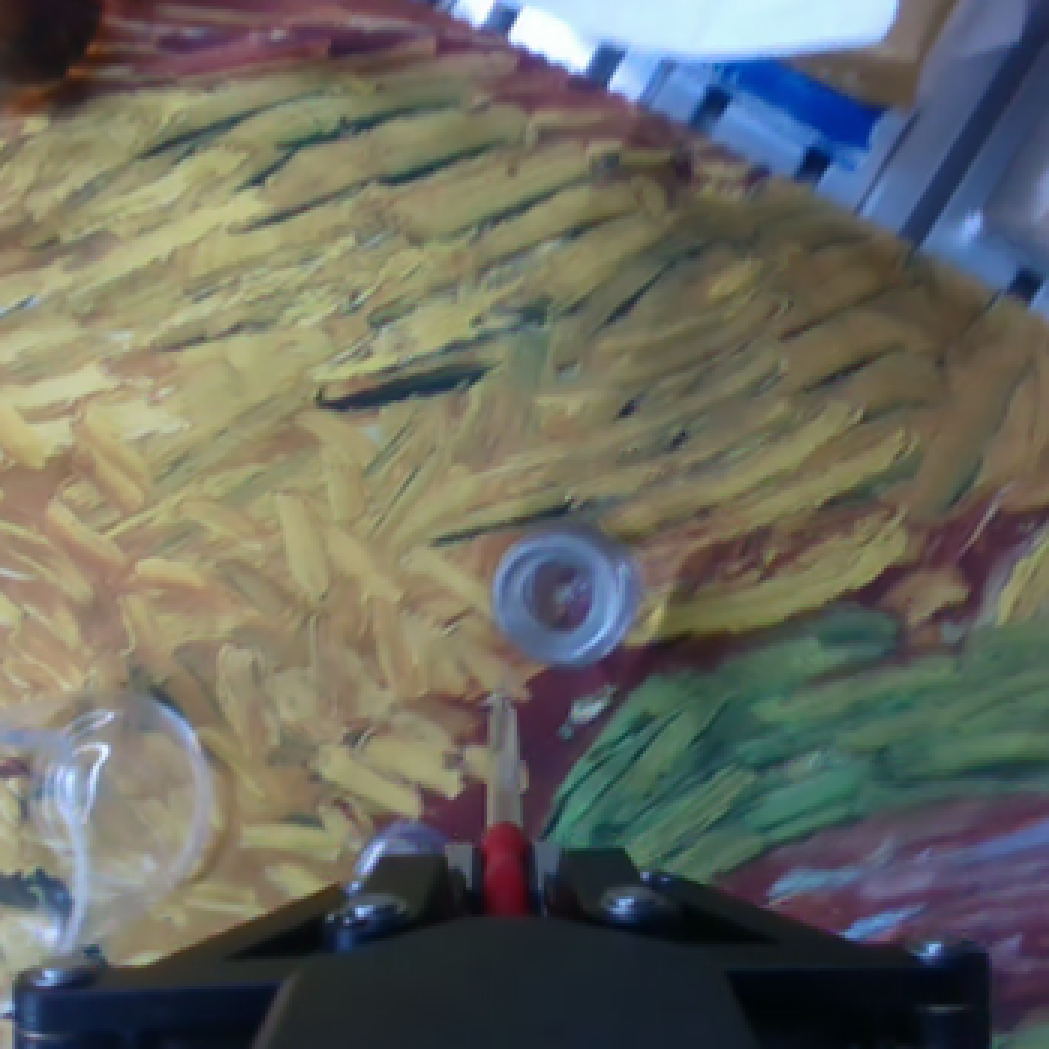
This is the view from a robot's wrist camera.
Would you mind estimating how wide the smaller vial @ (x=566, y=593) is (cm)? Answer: 4.3 cm
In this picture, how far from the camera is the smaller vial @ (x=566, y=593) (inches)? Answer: 15.7 in
